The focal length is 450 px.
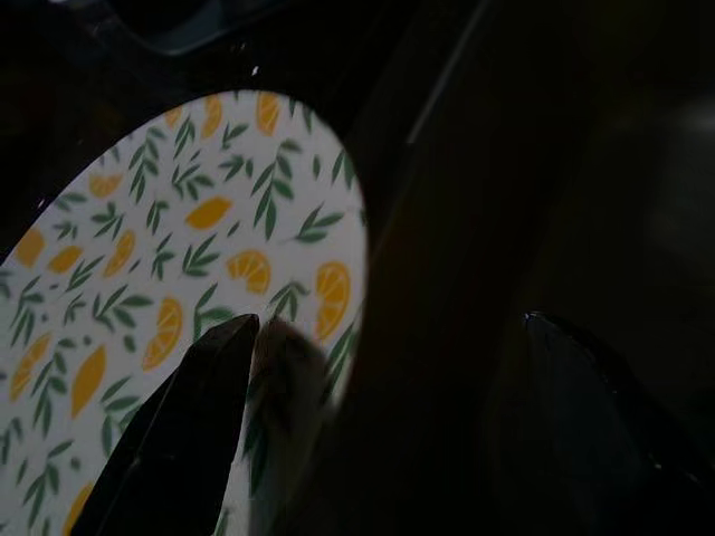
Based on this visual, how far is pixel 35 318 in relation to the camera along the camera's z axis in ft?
0.58

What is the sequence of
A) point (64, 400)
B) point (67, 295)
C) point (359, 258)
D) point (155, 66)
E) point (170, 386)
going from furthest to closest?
1. point (155, 66)
2. point (67, 295)
3. point (64, 400)
4. point (359, 258)
5. point (170, 386)

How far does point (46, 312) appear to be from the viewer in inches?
6.96

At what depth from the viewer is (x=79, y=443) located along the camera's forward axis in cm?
13.0

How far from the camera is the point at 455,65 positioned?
22.0 cm

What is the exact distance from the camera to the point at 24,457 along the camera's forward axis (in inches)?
5.38

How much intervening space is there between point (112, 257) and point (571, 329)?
163mm

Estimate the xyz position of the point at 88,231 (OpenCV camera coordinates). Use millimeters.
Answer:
(-115, -11, 195)

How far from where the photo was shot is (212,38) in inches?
8.71

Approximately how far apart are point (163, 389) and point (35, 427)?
96 millimetres

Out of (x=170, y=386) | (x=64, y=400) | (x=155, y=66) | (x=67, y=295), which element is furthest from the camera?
(x=155, y=66)

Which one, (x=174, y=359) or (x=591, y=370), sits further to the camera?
(x=174, y=359)

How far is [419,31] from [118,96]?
18.2 cm

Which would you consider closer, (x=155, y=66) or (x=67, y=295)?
(x=67, y=295)

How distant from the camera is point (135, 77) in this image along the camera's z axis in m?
0.27

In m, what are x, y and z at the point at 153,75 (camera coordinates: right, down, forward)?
(-0.116, -0.104, 0.258)

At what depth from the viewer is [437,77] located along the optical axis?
21.4cm

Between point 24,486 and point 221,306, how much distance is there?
0.08 m

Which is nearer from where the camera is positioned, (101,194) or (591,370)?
(591,370)

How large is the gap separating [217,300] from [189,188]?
0.06 metres

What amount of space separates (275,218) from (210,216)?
3.2 cm

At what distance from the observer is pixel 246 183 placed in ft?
0.51

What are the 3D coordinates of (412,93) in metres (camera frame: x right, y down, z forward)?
(0.026, -0.075, 0.206)
